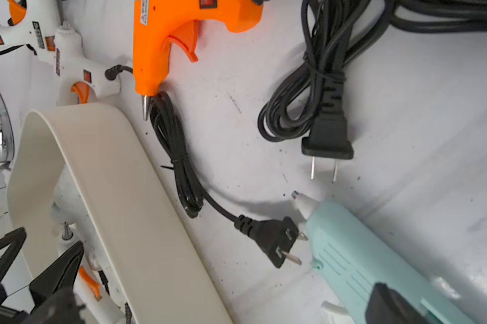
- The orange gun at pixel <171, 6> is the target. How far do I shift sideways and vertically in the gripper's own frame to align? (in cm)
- Left by 4.2 centimeters, up by 4.9 centimeters.
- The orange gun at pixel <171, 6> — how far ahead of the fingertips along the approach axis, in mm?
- 170 millimeters.
